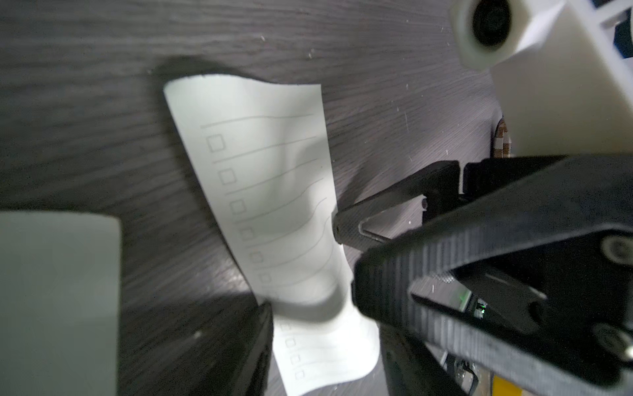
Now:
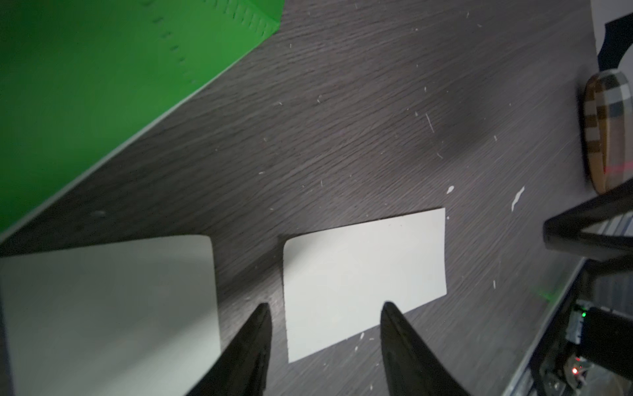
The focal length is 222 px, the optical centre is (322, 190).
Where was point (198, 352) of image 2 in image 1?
out of view
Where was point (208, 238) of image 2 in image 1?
[115, 219]
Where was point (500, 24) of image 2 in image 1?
hidden
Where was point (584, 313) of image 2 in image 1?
[482, 310]
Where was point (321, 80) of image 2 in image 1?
[320, 29]
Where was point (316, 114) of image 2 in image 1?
[309, 70]
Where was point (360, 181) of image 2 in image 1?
[344, 169]
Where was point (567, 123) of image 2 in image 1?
[485, 152]
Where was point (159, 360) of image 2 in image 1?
out of view
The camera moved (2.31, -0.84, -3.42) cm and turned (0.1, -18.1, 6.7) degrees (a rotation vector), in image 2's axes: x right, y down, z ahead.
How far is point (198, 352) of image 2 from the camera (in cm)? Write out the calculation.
Same point in image 1: out of view, so can't triangulate
Depth ≈ 10.7 cm
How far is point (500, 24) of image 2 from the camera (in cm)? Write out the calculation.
Same point in image 1: hidden, so can't triangulate
Depth ≈ 21.4 cm
